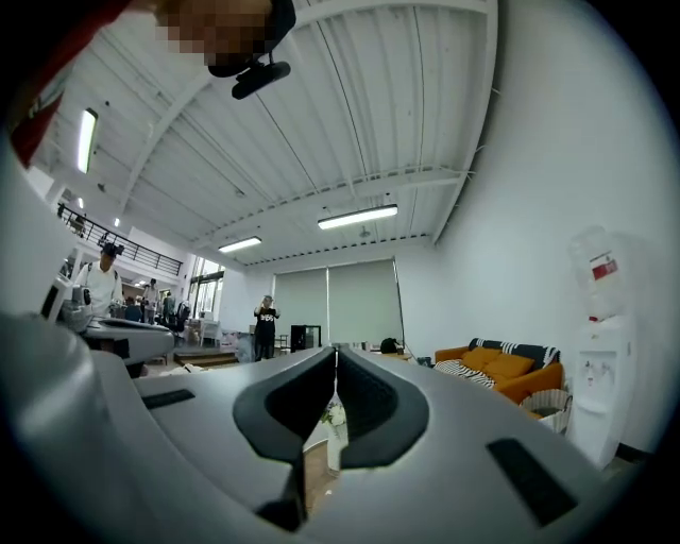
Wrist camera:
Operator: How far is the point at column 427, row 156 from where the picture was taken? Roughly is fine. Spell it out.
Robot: Five feet
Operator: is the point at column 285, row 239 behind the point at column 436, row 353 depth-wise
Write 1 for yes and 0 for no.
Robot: 1
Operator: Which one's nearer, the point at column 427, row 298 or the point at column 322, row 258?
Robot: The point at column 427, row 298
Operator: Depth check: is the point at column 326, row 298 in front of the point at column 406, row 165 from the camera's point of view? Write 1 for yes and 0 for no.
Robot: 0
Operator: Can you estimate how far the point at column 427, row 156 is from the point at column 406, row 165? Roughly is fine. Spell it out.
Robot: One foot
